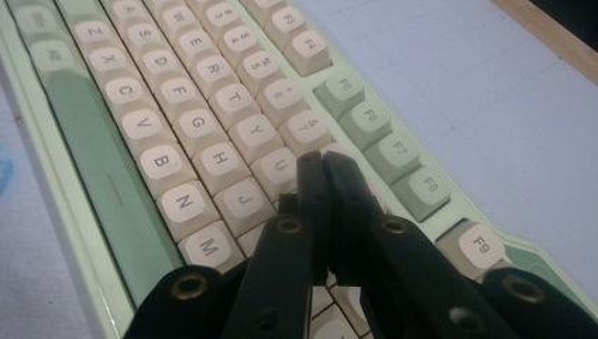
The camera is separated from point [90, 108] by 5 inches.
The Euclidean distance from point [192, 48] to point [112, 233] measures 3 inches.
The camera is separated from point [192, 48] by 5 inches.
